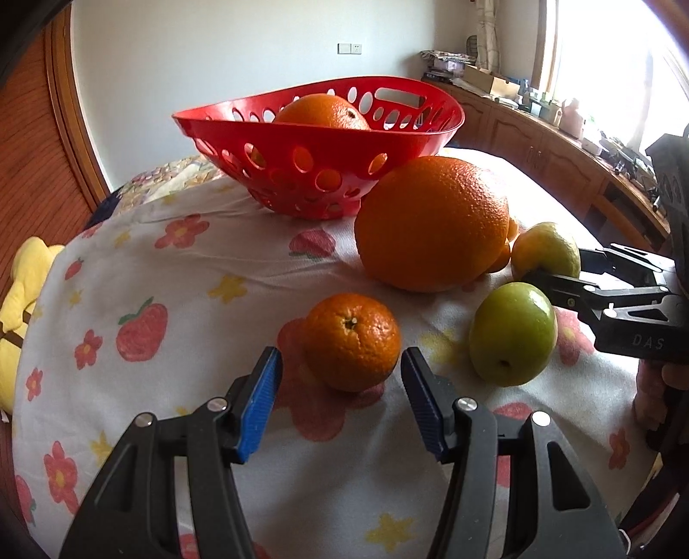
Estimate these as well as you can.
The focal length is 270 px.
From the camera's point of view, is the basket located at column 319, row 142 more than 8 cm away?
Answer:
Yes.
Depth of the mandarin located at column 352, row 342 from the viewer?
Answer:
Around 10.0 cm.
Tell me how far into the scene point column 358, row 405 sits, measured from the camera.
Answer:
Around 11.9 cm.
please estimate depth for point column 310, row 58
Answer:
Around 127.5 cm.
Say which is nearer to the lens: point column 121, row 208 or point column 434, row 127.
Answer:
Point column 434, row 127.
